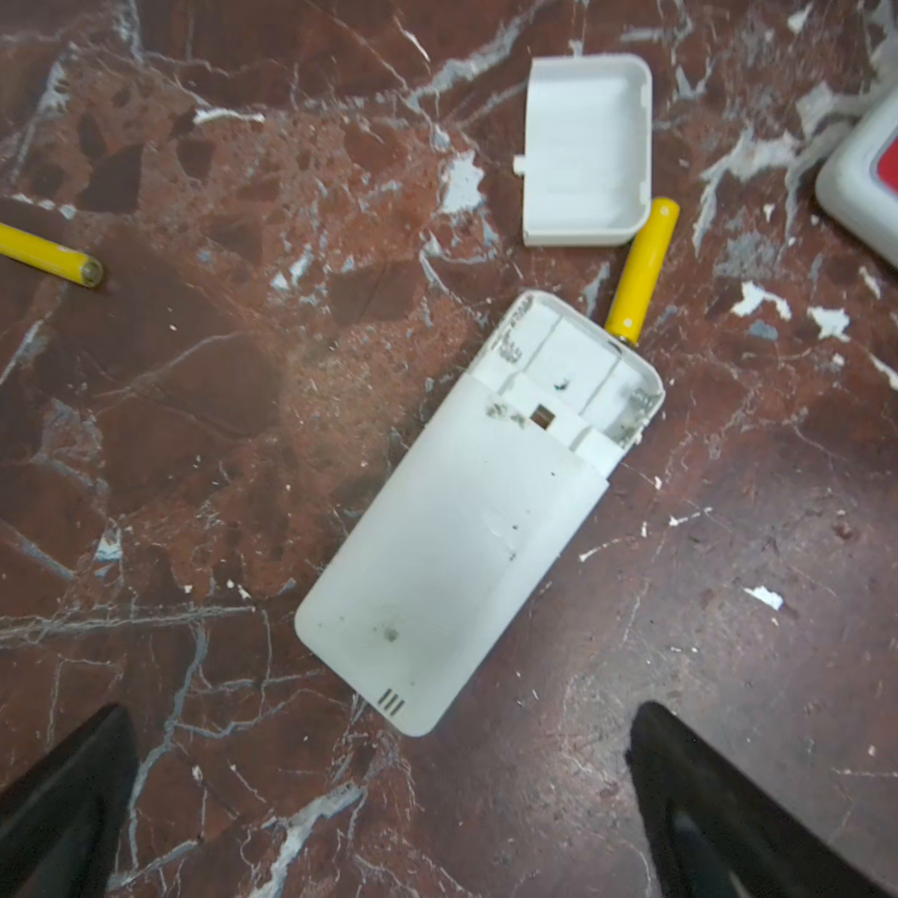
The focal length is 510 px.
Which way is the white remote from the fingertips, left or right, and how far?
3.0 centimetres right, more or less.
How much reach is still needed along the approach axis to get level with the white remote?
Looks like 6.4 centimetres.
